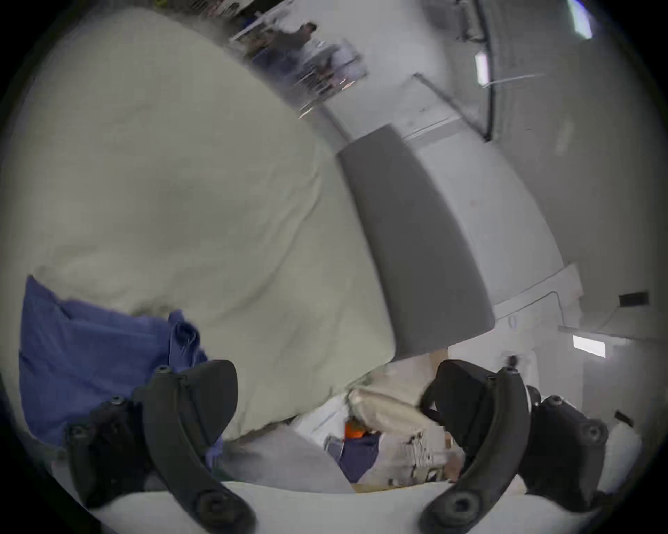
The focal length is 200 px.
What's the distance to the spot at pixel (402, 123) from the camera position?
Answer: 632.3 centimetres.
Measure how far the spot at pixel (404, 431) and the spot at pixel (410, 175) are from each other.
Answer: Roughly 126.8 centimetres.
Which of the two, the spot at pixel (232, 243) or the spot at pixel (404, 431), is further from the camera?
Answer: the spot at pixel (404, 431)
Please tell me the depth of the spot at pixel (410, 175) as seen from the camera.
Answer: Around 102.9 centimetres.
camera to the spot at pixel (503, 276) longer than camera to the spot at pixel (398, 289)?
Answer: yep
